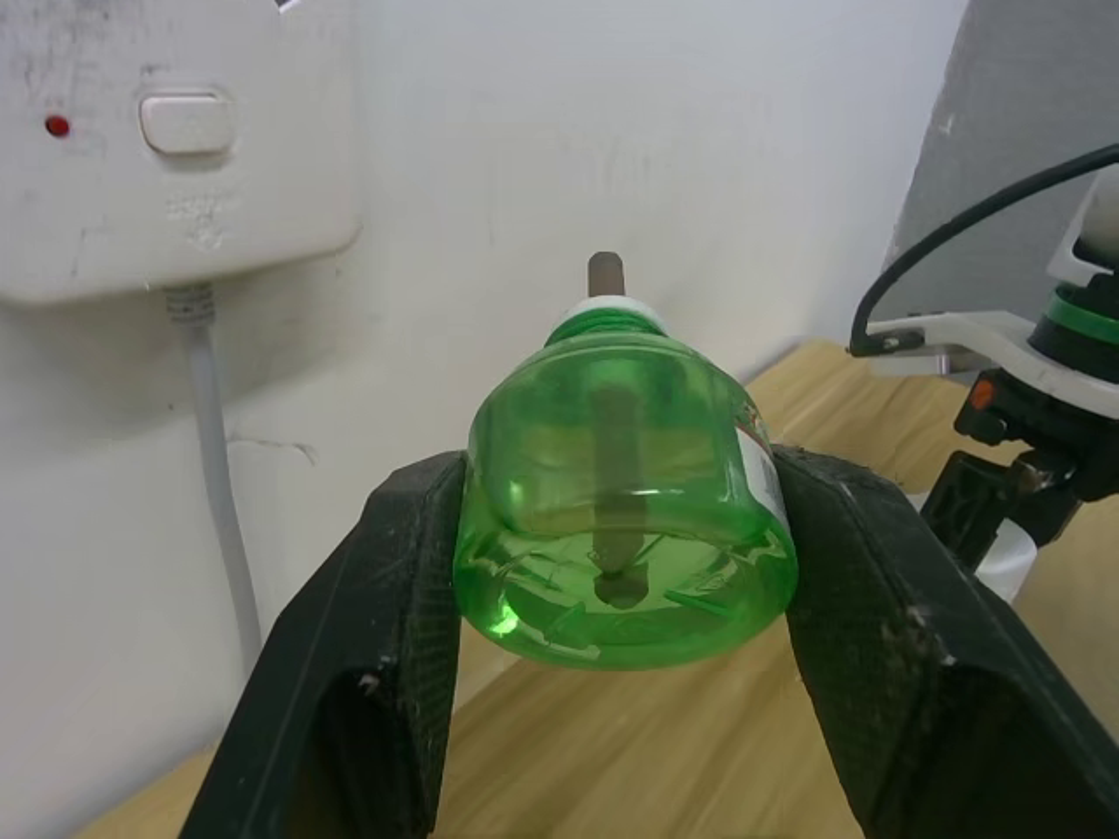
narrower than 5.3 centimeters, the green bottle located at x=621, y=518? (Y/N) Answer: Y.
